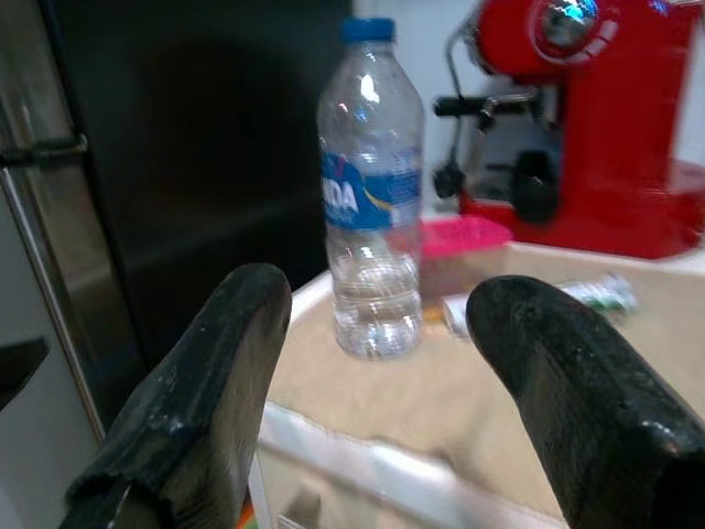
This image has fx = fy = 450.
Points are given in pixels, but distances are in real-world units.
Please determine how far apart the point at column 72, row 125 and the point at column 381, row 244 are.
approx 27.0 cm
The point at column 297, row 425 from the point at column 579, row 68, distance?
Looks like 41.2 cm.
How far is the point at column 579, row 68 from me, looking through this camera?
42.8 cm from the camera.
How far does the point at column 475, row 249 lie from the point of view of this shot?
Approximately 32.2 cm.
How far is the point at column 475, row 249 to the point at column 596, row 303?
That's roughly 10.0 cm.
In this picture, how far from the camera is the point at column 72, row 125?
Estimated at 34.7 cm.
